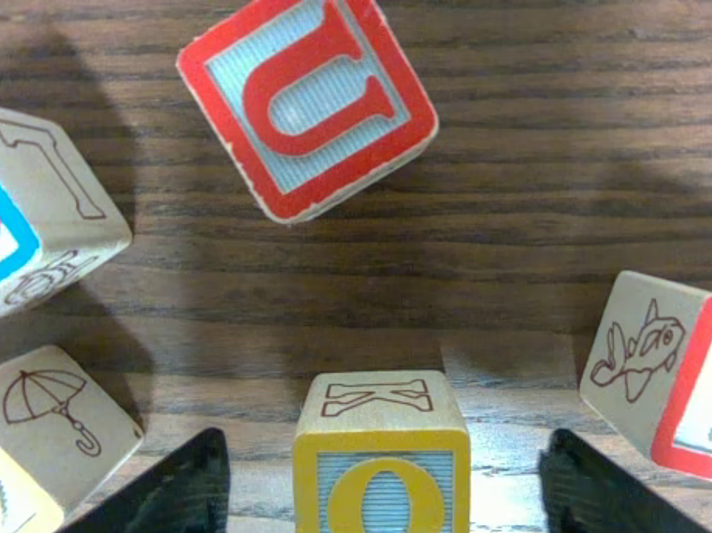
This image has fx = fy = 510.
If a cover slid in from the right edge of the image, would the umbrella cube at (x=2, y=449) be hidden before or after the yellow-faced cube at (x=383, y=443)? after
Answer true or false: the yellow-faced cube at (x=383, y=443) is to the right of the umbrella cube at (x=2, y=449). true
